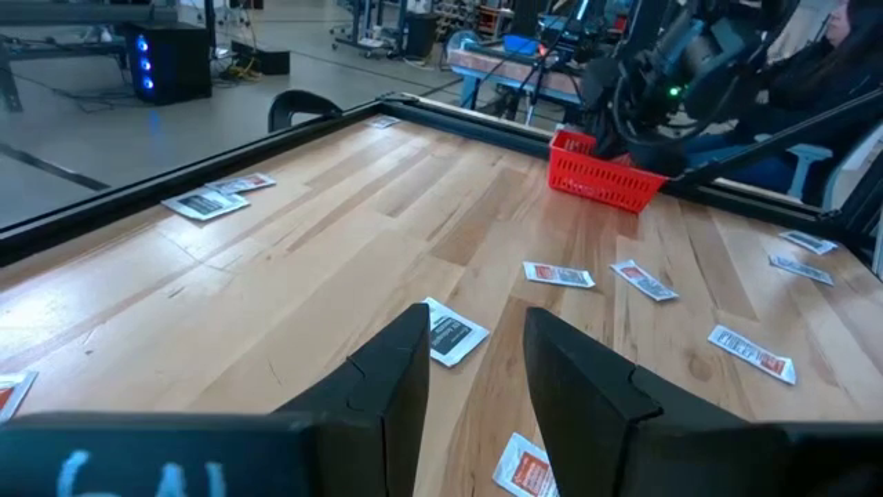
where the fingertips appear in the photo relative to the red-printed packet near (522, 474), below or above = above
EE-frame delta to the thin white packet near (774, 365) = 25.7 cm right / 15.2 cm down / 21.1 cm forward
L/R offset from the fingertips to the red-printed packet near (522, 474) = 3.1 cm right
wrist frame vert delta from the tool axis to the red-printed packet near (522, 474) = 13.8 cm down
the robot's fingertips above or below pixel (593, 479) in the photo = above
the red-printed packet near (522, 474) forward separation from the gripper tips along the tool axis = 8.8 cm
